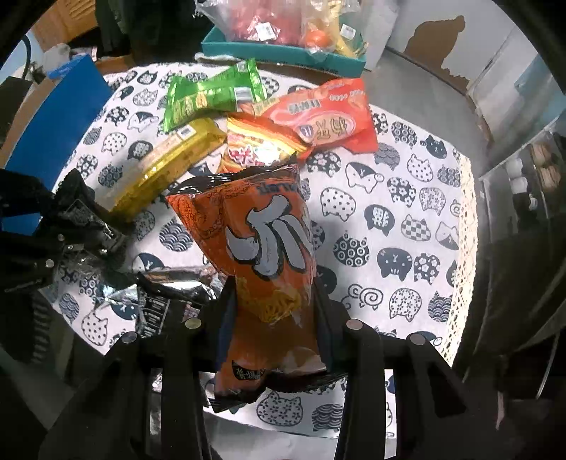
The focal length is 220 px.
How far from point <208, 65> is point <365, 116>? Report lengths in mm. 245 mm
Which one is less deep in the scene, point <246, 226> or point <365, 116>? point <246, 226>
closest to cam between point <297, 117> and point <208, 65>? point <297, 117>
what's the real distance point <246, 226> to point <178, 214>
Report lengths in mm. 60 mm
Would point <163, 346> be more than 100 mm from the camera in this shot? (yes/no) no
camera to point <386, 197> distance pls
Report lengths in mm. 229 mm
